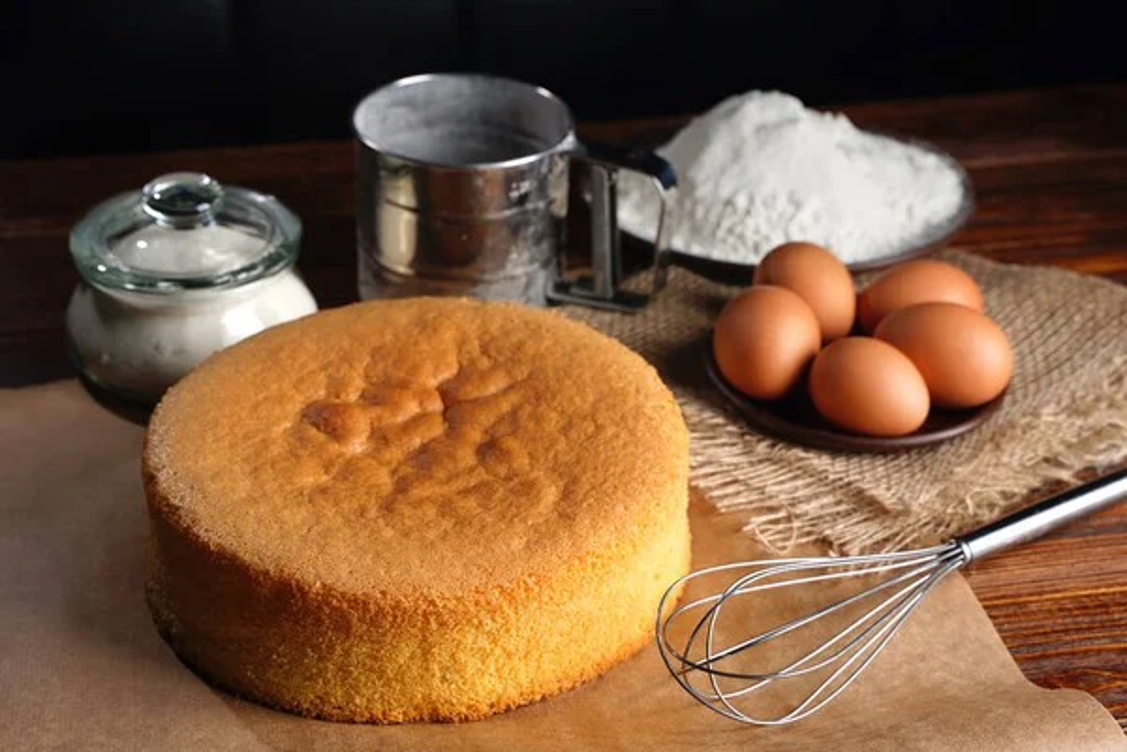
<question>The pile of white flour at (791, 187) is how far from the camera?
[A] 1576 mm [B] 1077 mm</question>
<answer>B</answer>
<question>i need the depth for the whisk wire loop at (825, 653)
[A] 417 mm [B] 859 mm</question>
<answer>B</answer>
<question>What's the range from the camera to the glass jar at (179, 281)?
[A] 925 mm [B] 545 mm [C] 321 mm</question>
<answer>A</answer>
<question>Need the farther of the surface at (733, 433) and the golden brown cake at (416, 510) from the camera.
[A] the surface at (733, 433) [B] the golden brown cake at (416, 510)</question>
<answer>A</answer>
<question>How long would a straight line from the pile of white flour at (791, 187) to the whisk wire loop at (825, 653) be?
[A] 604 mm [B] 1215 mm [C] 301 mm</question>
<answer>C</answer>
